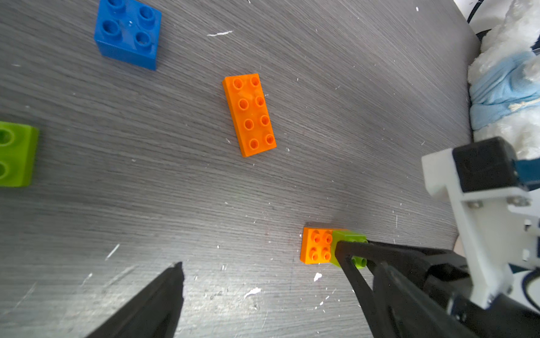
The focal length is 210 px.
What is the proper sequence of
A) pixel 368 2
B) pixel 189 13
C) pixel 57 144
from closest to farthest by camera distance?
pixel 57 144 → pixel 189 13 → pixel 368 2

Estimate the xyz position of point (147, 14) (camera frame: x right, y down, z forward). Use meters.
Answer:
(-0.079, -0.093, 0.132)

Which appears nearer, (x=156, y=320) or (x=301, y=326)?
(x=156, y=320)

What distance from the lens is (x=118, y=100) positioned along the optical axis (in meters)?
0.141

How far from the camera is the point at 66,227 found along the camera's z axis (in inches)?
5.06

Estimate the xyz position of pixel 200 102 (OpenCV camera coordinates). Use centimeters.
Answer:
(-5.6, -5.0, 16.7)

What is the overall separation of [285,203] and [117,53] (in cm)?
16.9

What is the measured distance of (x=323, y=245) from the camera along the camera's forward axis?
0.209 metres

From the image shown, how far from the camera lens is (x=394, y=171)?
29.8 cm

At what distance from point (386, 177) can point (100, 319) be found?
0.323 m

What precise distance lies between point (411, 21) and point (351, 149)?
262mm

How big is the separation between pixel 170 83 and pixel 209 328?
0.598ft

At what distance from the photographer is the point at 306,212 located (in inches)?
8.59

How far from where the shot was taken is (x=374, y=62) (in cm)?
28.1

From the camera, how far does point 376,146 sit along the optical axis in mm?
279

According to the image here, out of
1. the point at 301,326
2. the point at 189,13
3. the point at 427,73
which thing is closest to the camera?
the point at 189,13

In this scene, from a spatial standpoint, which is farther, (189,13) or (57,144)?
(189,13)

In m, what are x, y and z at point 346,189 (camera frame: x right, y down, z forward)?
(0.093, 0.023, 0.249)

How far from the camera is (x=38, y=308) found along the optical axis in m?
0.123

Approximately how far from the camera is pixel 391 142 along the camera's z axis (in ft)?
0.976

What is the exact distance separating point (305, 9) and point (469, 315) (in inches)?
10.74

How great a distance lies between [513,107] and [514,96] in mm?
18
